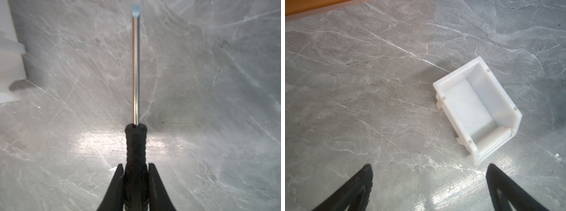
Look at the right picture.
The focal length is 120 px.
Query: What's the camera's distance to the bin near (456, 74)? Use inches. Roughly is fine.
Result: 9
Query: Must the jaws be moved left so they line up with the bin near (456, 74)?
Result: No.
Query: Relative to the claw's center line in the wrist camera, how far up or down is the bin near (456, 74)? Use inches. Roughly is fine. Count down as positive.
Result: -1
